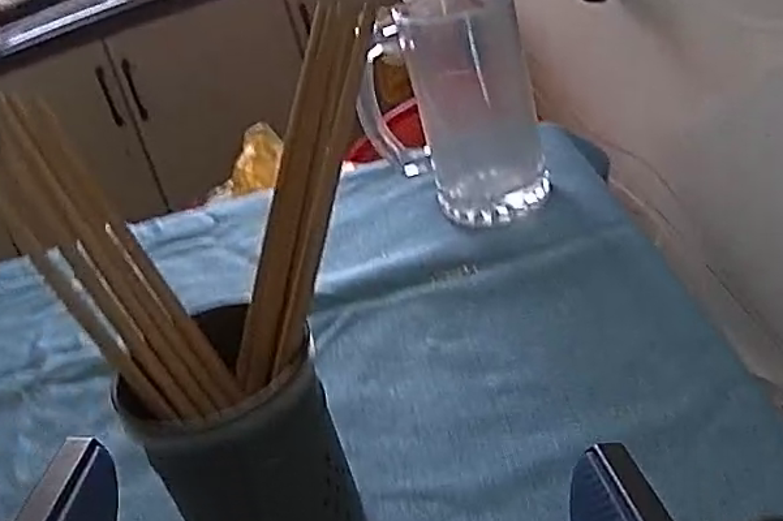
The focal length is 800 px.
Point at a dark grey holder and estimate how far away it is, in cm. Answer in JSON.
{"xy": [258, 478], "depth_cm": 28.8}
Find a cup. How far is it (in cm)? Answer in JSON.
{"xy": [460, 37], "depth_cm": 48.6}
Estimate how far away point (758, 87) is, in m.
0.48
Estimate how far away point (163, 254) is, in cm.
62.6
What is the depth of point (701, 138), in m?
0.61
